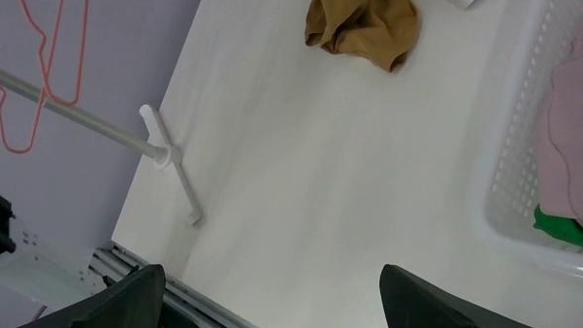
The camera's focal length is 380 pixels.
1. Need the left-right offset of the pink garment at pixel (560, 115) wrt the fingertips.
It's 0.221 m right.
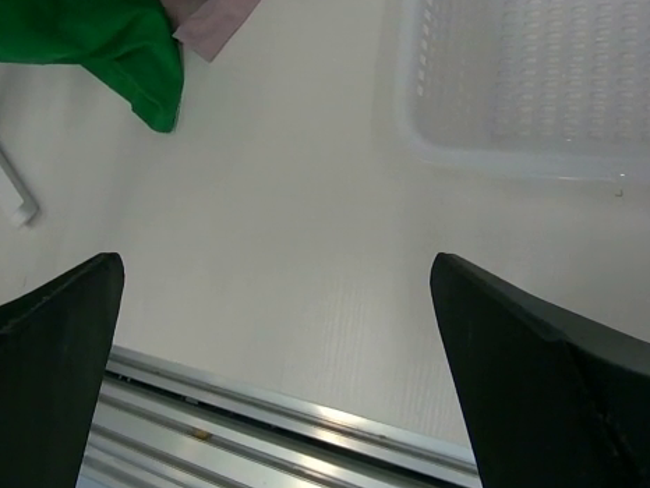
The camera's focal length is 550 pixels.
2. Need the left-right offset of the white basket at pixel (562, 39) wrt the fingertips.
It's 0.210 m right.
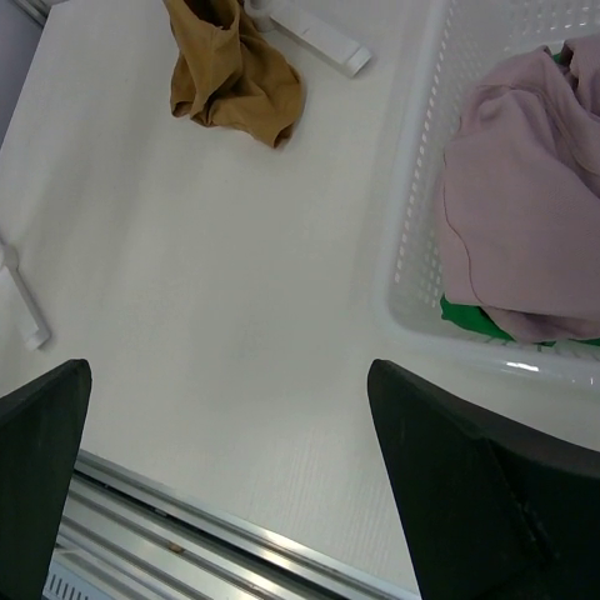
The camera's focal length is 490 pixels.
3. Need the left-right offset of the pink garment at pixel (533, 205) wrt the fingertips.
It's 0.182 m right.
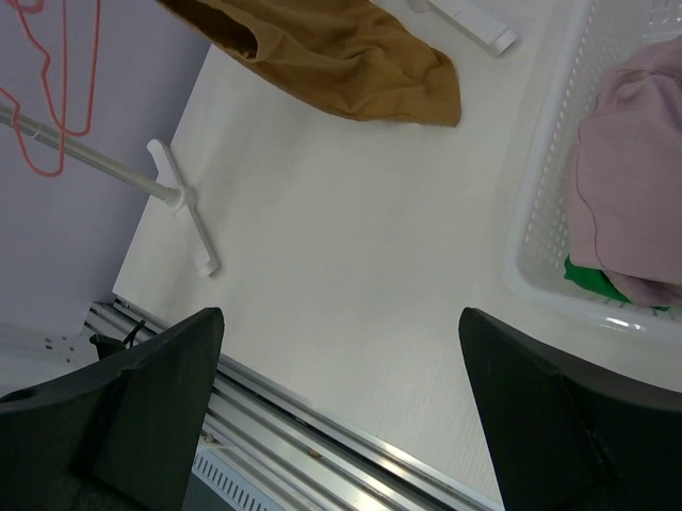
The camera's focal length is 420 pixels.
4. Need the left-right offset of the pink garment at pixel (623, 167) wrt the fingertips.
It's 0.199 m right.
